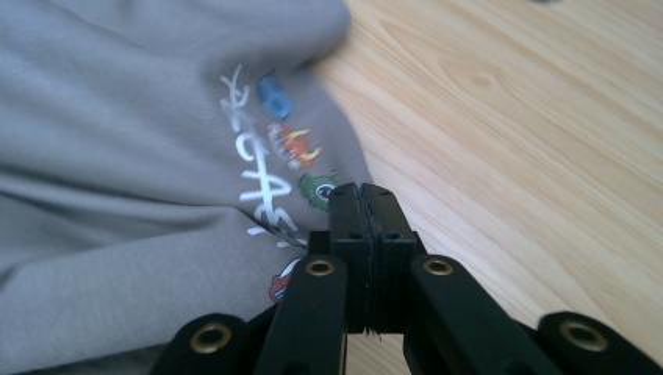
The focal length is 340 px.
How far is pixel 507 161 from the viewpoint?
0.163m

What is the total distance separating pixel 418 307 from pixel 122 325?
8.5cm

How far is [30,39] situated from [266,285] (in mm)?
146

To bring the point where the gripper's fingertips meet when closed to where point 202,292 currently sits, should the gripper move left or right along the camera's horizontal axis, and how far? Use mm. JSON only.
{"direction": "left", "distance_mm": 49}

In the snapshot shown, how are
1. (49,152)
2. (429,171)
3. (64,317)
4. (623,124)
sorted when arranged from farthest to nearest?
1. (623,124)
2. (429,171)
3. (49,152)
4. (64,317)

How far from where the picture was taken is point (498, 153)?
0.164m

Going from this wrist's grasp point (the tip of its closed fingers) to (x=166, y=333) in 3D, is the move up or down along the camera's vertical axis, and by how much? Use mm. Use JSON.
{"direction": "down", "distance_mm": 34}

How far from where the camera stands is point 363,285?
80 mm

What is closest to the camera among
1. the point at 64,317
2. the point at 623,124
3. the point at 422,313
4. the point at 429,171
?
the point at 422,313

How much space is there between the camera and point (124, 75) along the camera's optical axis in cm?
13.9

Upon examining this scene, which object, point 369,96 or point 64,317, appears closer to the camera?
point 64,317

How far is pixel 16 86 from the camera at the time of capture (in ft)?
0.435

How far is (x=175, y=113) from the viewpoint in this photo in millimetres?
136

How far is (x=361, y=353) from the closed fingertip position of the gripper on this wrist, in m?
0.054

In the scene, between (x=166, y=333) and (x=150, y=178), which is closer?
(x=166, y=333)

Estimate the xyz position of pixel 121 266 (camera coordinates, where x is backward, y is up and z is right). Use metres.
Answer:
(-0.108, -0.025, -0.067)

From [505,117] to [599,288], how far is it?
0.088 metres

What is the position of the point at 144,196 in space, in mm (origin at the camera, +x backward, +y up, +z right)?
(-126, -3, -69)

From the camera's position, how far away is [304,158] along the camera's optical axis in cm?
14.6

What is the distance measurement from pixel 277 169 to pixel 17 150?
0.301ft

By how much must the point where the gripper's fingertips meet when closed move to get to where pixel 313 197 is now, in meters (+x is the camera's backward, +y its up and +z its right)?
(-0.021, 0.005, -0.016)

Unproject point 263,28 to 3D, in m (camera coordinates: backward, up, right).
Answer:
(-0.164, 0.077, -0.032)

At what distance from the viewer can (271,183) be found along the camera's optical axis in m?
0.133

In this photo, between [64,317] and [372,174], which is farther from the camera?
[372,174]

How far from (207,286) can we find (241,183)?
4.1cm

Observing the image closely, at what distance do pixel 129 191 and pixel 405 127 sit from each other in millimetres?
121

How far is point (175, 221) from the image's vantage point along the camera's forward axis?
0.402 ft
